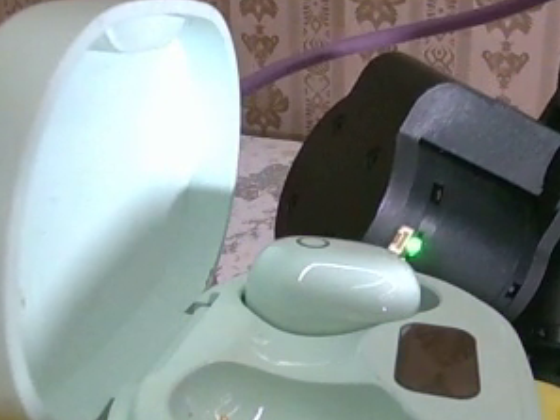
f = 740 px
Depth reading at the surface at <236, 123>? Use cm. Answer in JSON.
Answer: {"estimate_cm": 10.2}
Depth reading at the surface at <123, 81>? Use cm. Answer in JSON.
Answer: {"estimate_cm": 7.9}
Depth reading at the surface at <368, 371>? Use cm. Answer in JSON.
Answer: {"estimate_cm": 7.2}
Depth reading at the surface at <459, 334>? Use cm. Answer in JSON.
Answer: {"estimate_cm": 8.0}
Depth reading at the surface at <400, 162>? Use cm. Answer in JSON.
Answer: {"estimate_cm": 17.7}
Depth reading at the surface at <187, 351>? Use cm. Answer in JSON.
Answer: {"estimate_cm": 7.4}
Estimate depth: the surface at <521, 249>. Use cm. Answer in JSON.
Answer: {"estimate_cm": 19.5}
